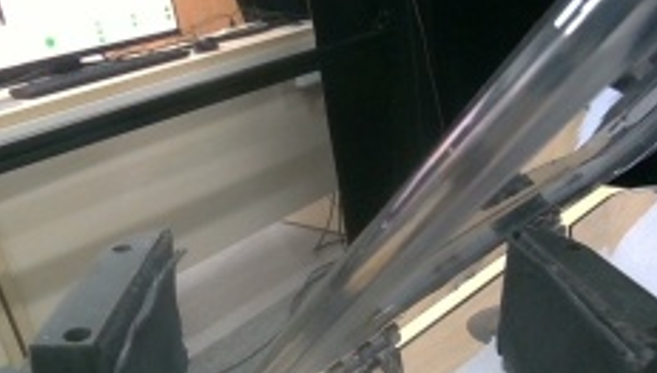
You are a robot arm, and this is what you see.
Give me the range from the camera to the spot at pixel 194,163. I need it in metres. Roughly is fine. Reply in plain English. Answer: The camera is 1.5 m from the spot at pixel 194,163.
How much larger is the depth of the spot at pixel 305,12 than that of the spot at pixel 362,55, in metres? Roughly is fine. Reply in plain English. Answer: 0.6 m more distance.
Which is more close to camera, the spot at pixel 92,149 or the spot at pixel 234,189? Reply in plain English. Answer: It's the spot at pixel 92,149.
What depth would a depth sensor at the camera report for the spot at pixel 18,35, in metres? Roughly is fine. Reply in plain English. Answer: The spot at pixel 18,35 sits about 1.4 m away.
How far is the spot at pixel 325,44 located from the spot at pixel 234,189, in metres? Roughly is fine. Reply in plain English. Answer: It's about 0.5 m.
